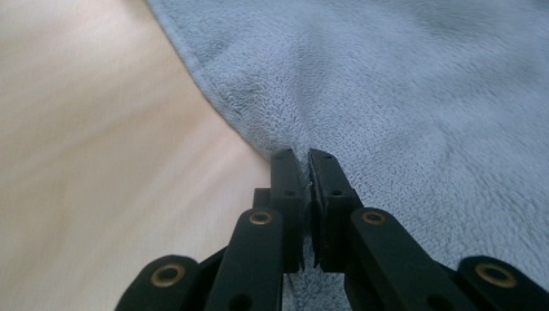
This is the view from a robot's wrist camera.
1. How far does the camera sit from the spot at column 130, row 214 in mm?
approximately 107 mm
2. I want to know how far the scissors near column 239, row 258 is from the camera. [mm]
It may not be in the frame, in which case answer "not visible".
not visible
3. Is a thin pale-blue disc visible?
no
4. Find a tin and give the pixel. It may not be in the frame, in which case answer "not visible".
not visible
